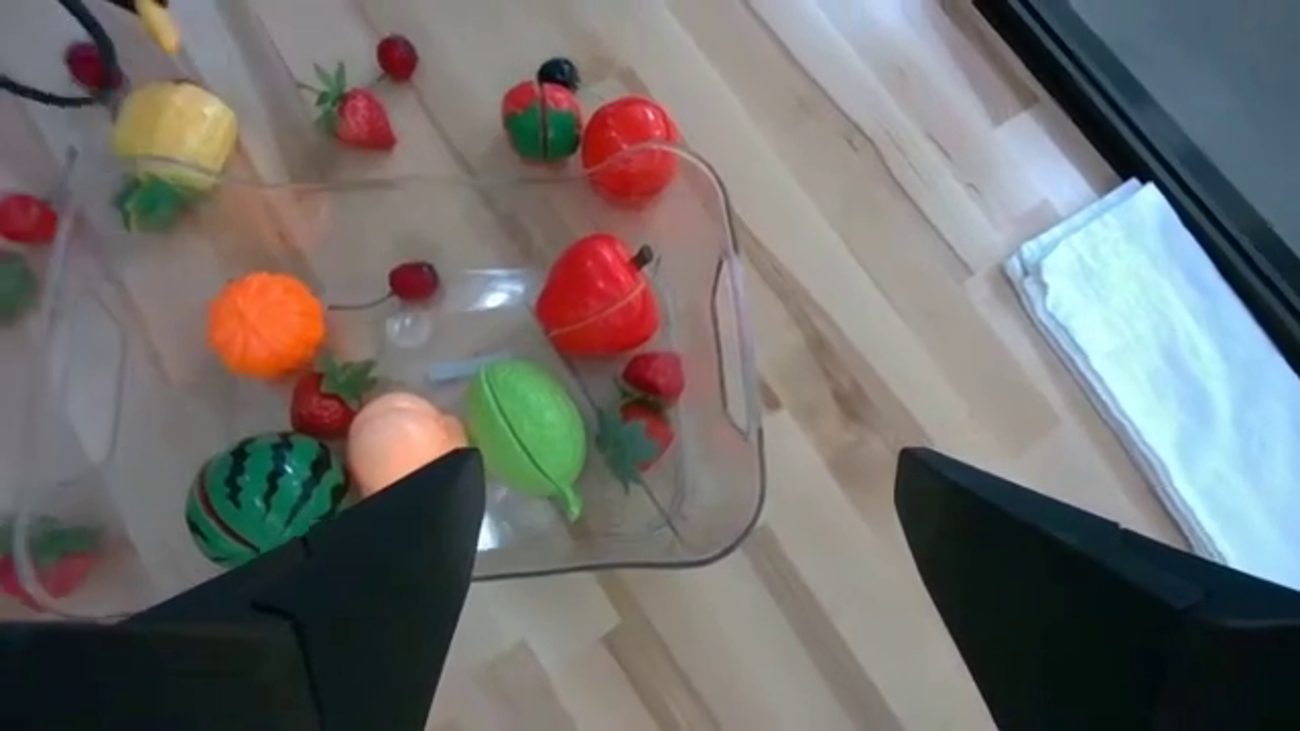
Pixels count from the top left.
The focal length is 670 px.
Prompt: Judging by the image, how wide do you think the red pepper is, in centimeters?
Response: 5.7 centimeters

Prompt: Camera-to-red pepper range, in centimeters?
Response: 30.8 centimeters

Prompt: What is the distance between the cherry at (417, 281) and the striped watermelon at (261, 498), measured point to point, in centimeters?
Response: 12.8 centimeters

